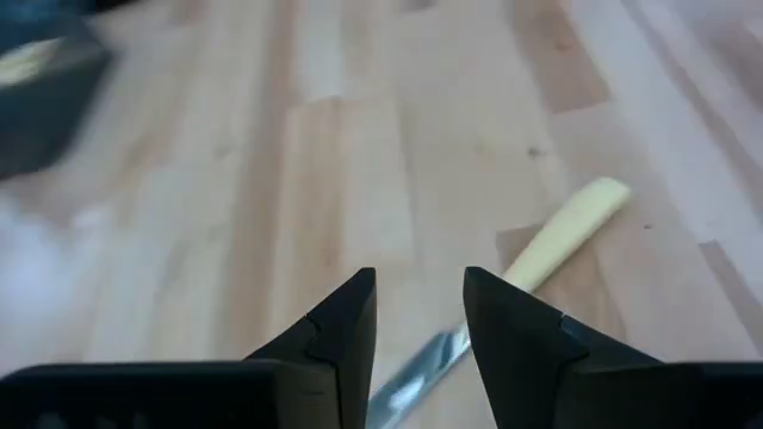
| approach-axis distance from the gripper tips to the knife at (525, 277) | 0.07 meters |
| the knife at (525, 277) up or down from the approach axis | down |
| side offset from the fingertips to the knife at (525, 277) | right 0.06 meters |
